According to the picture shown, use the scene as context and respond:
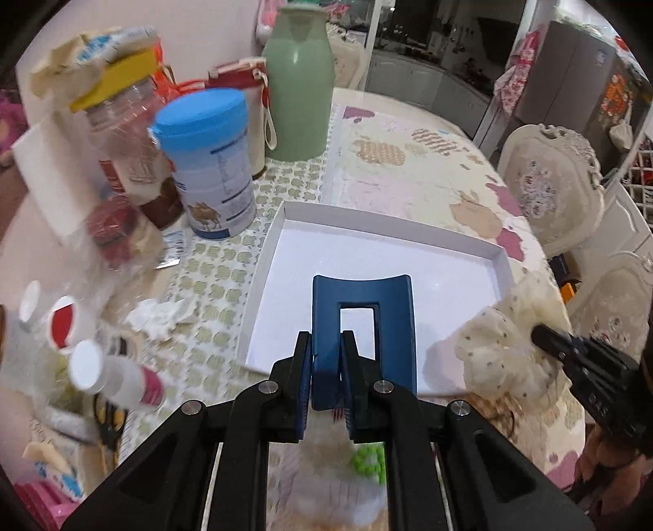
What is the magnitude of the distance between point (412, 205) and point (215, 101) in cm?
32.4

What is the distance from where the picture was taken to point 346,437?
0.20 m

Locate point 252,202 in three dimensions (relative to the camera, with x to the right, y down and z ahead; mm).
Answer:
(-100, -96, 317)

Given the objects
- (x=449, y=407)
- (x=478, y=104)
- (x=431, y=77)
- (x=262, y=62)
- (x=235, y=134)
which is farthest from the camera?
(x=431, y=77)

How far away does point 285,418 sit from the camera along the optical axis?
0.07 meters

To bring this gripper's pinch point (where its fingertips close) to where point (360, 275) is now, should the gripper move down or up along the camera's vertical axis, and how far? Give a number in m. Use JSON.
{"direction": "up", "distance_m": 0.033}

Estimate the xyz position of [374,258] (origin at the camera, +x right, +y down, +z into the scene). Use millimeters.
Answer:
(61, -20, 316)

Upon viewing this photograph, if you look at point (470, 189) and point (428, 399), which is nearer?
point (428, 399)

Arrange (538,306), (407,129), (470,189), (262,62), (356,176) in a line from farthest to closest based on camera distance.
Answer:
1. (407,129)
2. (470,189)
3. (356,176)
4. (262,62)
5. (538,306)

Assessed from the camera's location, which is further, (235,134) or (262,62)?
(262,62)

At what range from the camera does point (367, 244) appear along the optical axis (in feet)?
1.07

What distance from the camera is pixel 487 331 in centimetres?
16.5

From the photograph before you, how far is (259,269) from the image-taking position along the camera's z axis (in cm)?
26.2

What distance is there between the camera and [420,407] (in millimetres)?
69

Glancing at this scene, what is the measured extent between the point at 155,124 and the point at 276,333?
10.01 inches

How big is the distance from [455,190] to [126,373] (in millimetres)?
565

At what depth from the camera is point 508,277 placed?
0.30 metres

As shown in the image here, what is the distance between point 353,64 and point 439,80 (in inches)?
85.30

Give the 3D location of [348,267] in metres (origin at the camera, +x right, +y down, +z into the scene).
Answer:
(0.026, -0.008, 0.305)

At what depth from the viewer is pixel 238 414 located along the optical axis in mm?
63

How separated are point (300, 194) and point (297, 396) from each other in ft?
1.10

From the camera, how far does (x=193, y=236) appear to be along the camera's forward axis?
30.9cm

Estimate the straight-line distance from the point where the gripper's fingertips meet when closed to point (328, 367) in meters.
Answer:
0.02

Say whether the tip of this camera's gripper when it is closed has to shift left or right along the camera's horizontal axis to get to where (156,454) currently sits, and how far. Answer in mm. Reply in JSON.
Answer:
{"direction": "left", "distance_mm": 46}

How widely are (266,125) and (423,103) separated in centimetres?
331.1

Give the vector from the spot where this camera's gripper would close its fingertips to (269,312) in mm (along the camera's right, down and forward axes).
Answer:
(-62, 6, 134)

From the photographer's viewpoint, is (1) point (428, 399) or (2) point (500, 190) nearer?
(1) point (428, 399)
